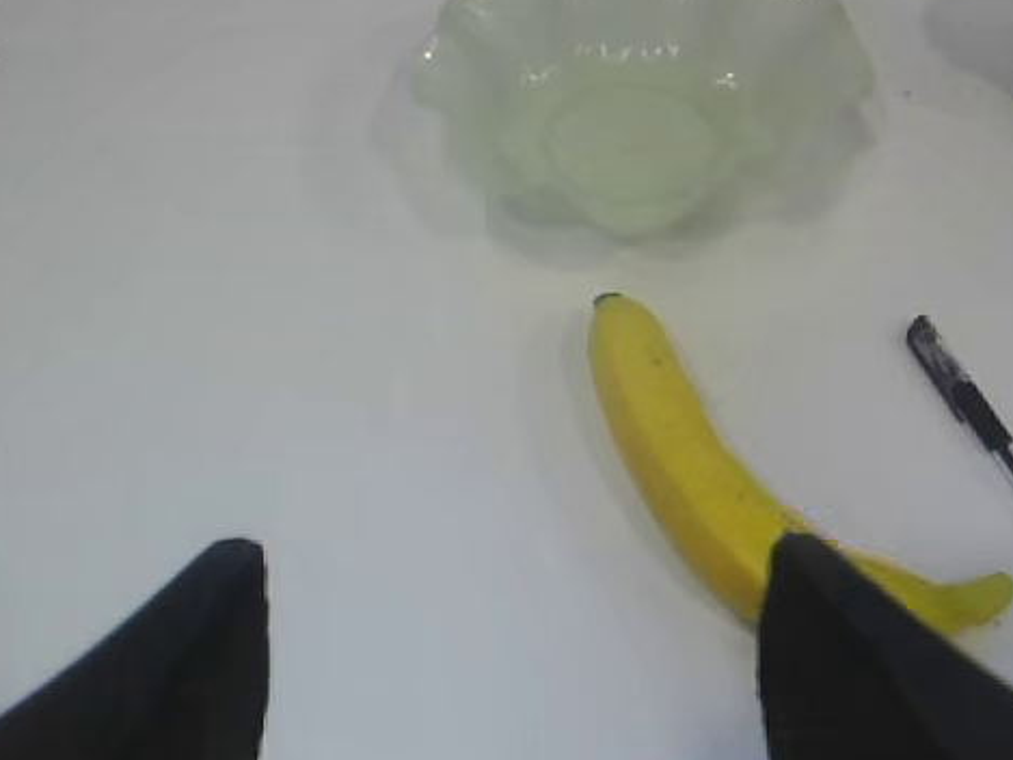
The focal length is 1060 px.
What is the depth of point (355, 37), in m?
0.622
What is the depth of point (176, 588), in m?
0.104
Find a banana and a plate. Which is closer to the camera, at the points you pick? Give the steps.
Banana: at (687, 454), depth: about 39.7 cm
Plate: at (450, 63), depth: about 55.1 cm
Compare the depths: 39.7 < 55.1
Closer: banana
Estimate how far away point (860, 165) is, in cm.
53.2
